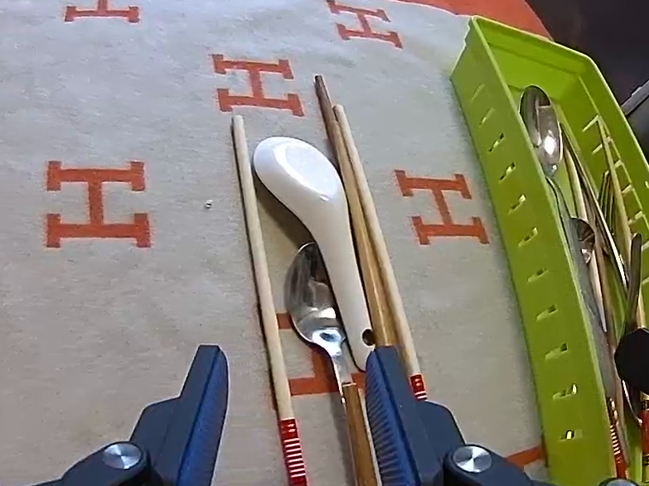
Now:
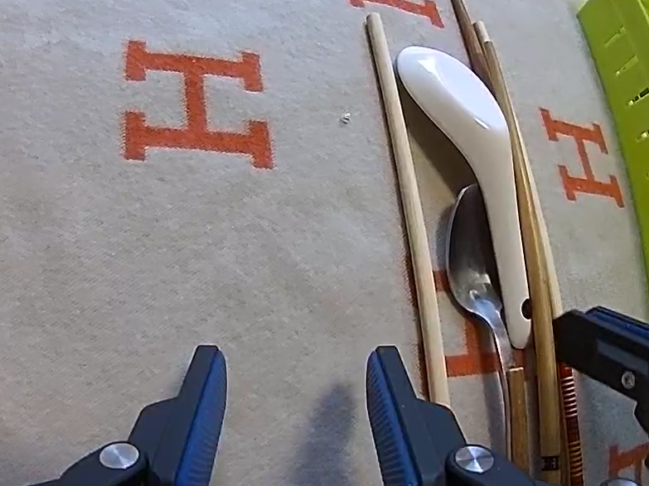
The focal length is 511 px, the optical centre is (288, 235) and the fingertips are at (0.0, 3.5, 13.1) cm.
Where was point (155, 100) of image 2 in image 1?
[67, 204]
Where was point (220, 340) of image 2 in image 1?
[112, 369]
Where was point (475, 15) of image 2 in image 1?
[335, 99]
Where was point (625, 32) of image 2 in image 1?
[483, 87]
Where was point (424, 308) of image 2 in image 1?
[269, 343]
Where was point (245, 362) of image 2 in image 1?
[129, 385]
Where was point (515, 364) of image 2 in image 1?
[353, 383]
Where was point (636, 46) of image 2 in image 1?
[491, 98]
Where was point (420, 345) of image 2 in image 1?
[269, 371]
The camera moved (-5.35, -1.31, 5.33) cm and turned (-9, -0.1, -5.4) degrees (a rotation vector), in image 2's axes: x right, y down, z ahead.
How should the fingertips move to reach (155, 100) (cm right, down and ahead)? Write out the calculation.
In image 1: (67, 204)
Lens distortion: too large to triangulate
Estimated depth ≈ 15.7 cm
Right of the camera ≈ -4.3 cm
Down from the camera ≈ -4.3 cm
From the fingertips = (right, down, depth) − fingertips = (-4.3, -4.3, 15.7) − (0.0, 3.5, 13.1) = (-4.3, -7.8, 2.6) cm
Would closing now pinch that exact spot? no
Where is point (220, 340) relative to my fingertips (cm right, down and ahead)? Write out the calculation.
In image 1: (112, 369)
Lens distortion: too large to triangulate
Estimated depth ≈ 14.0 cm
Right of the camera = (x − centre x) × depth / focal length = (220 − 288) × 14.0 / 511 = -1.9 cm
Down from the camera = (y − centre y) × depth / focal length = (340 − 235) × 14.0 / 511 = 2.9 cm
From the fingertips = (right, down, depth) − fingertips = (-1.9, 2.9, 14.0) − (0.0, 3.5, 13.1) = (-1.9, -0.6, 0.9) cm
Would closing now pinch that exact spot? maybe
